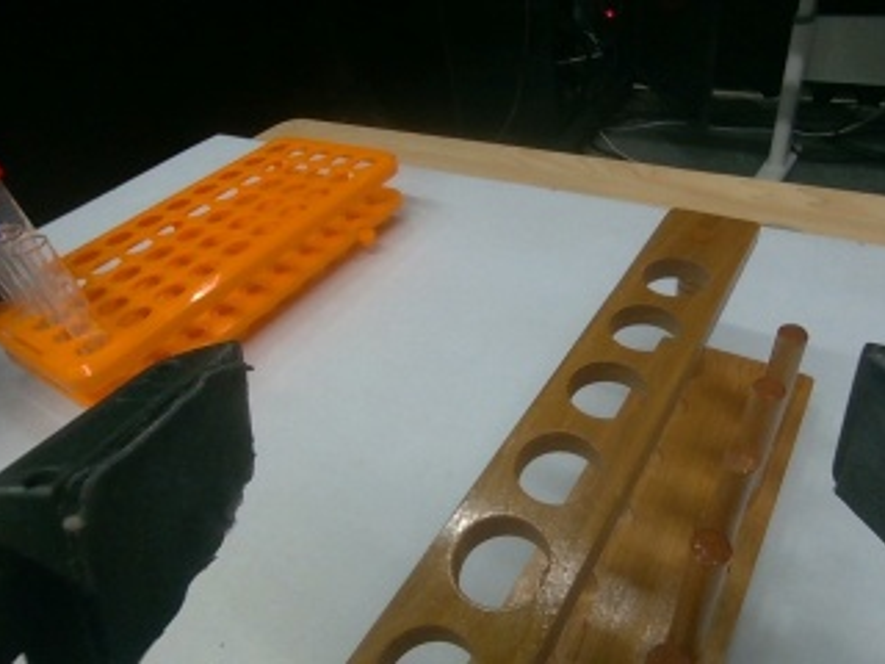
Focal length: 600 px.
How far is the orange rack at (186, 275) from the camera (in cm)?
34.3
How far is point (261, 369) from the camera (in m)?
0.333
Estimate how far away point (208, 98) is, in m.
1.283
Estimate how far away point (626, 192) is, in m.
0.464
